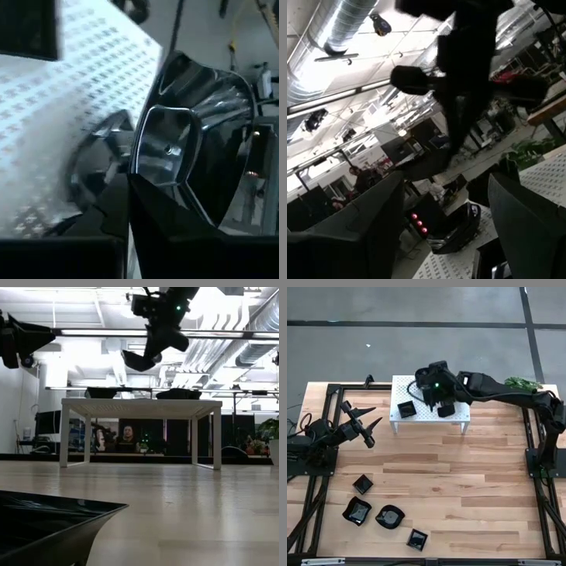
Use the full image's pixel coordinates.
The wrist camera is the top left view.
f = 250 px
Query: Say which is nearer to the lens: the point at (x=126, y=79) or the point at (x=57, y=23). Reply in plain English.
Result: The point at (x=57, y=23) is nearer.
Query: Compute the norm of the vector from the glossy black mini plate at (x=195, y=139) to the point at (x=274, y=234). Reply in plain English.
Result: Looks like 290.5 centimetres.
Query: Work out how far the glossy black mini plate at (x=195, y=139) is from the camera's viewpoint. Reply in plain English.
Result: That's 14.6 centimetres.
Query: What distance separates the point at (x=237, y=123) from the point at (x=126, y=79)? Reply in plain English.
Result: Around 13.5 centimetres, point to point.
Query: Q: distance between the point at (x=148, y=190) and the point at (x=163, y=14)? Reply in plain English.
Result: Straight line: 213.0 centimetres.
